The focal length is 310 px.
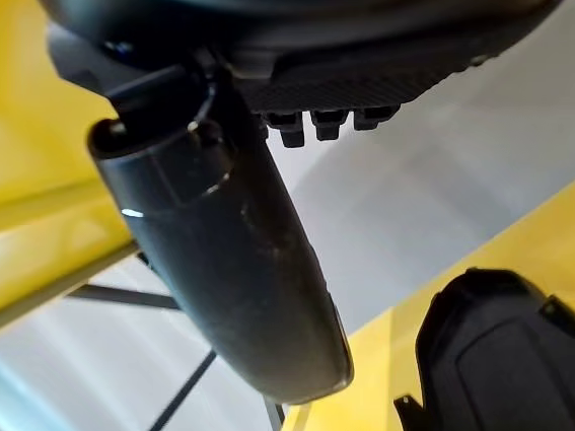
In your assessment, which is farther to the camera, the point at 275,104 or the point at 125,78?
the point at 275,104

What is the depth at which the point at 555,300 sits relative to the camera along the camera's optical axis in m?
0.25

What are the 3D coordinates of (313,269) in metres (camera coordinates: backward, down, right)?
(-0.073, 0.013, 0.006)

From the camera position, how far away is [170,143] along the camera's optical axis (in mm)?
51

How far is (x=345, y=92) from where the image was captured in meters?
0.07

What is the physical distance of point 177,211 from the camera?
0.06 meters

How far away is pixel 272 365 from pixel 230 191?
1.76 inches

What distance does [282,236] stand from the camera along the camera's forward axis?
0.06 m

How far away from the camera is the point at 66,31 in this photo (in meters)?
0.05

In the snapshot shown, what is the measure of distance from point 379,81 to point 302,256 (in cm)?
4.2

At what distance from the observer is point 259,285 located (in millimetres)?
63

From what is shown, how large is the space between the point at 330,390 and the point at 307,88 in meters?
0.08

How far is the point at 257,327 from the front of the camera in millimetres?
67

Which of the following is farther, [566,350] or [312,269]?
[566,350]

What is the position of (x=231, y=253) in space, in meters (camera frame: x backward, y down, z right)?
(-0.059, 0.007, -0.011)

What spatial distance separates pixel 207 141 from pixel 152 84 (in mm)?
15

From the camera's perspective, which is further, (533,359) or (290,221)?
(533,359)

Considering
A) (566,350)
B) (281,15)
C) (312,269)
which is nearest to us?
(281,15)

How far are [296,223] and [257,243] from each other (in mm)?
13

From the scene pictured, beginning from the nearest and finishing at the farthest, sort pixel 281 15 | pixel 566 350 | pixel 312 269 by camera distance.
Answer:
1. pixel 281 15
2. pixel 312 269
3. pixel 566 350

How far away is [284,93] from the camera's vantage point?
73mm

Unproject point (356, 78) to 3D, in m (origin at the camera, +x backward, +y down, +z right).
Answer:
(-0.065, -0.029, 0.014)

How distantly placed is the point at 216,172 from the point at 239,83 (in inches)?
0.87
